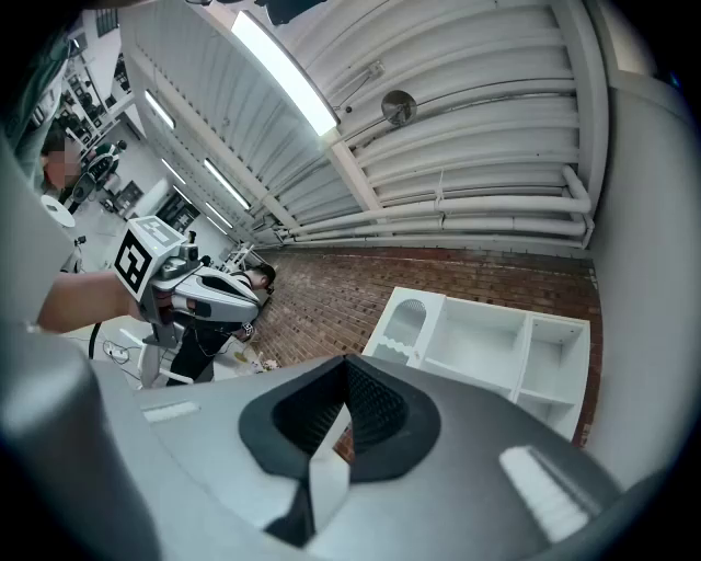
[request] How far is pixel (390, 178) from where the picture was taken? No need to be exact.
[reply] The depth is 140 centimetres.
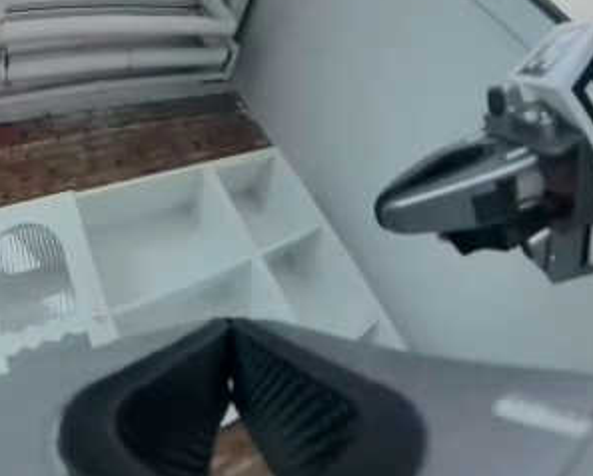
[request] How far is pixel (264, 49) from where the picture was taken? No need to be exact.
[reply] The depth is 132 centimetres.
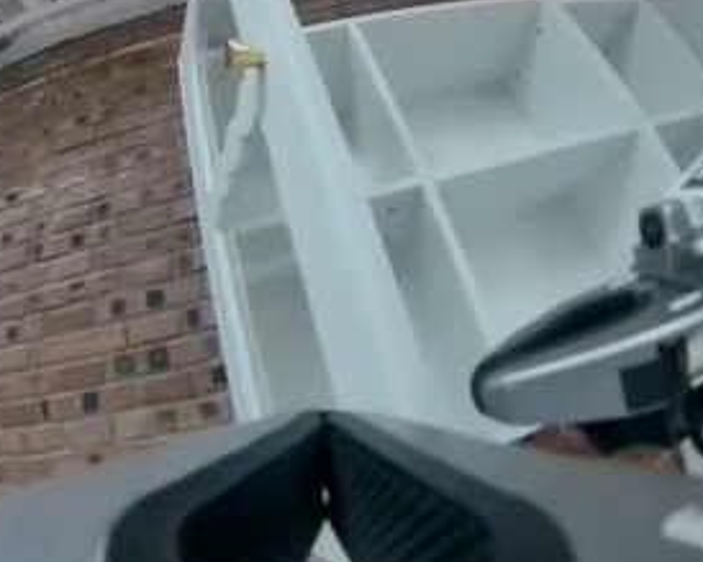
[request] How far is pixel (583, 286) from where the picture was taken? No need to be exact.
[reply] The depth is 72 centimetres.
